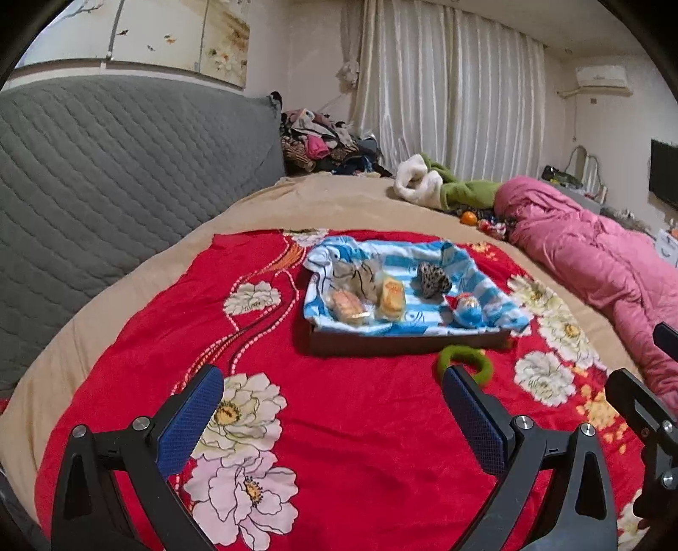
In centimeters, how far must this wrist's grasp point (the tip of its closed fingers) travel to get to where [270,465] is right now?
15.2

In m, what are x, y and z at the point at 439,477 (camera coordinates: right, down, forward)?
(0.095, 0.170, 0.180)

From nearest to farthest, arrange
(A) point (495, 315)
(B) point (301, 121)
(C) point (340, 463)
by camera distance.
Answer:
(C) point (340, 463)
(A) point (495, 315)
(B) point (301, 121)

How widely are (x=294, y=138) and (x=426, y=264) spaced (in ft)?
5.711

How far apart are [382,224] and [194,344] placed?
0.642 meters

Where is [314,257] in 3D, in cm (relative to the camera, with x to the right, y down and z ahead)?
(-3.6, -5.8, 45.8)

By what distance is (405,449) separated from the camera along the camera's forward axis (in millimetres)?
212

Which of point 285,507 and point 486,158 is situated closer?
point 285,507

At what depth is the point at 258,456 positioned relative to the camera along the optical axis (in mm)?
201

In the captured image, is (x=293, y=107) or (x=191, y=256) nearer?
(x=191, y=256)

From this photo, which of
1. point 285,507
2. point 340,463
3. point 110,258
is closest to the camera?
point 285,507

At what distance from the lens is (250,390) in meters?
0.262

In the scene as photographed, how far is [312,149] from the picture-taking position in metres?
1.634

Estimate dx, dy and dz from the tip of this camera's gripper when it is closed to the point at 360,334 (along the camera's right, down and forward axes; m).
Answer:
(0.032, 0.020, 0.191)

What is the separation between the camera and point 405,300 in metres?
0.440

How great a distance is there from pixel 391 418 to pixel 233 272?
37.3 cm

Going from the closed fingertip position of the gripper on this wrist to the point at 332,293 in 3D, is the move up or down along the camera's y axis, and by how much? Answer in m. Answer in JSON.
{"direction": "up", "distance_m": 0.029}

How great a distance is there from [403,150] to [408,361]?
8.343 ft

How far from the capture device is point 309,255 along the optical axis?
1.570 feet

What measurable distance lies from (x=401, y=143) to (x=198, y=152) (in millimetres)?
2126

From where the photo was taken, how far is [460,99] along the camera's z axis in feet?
6.259

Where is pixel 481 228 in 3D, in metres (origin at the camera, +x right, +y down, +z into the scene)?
(0.544, -0.230, 0.844)

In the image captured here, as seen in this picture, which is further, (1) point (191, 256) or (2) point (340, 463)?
(1) point (191, 256)

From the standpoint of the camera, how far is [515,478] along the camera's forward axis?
0.137 feet

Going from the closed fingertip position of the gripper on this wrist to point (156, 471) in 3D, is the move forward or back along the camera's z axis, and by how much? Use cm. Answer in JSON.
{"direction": "back", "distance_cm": 8.6}

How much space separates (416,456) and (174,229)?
82.6 cm

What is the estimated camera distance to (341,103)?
218.8cm
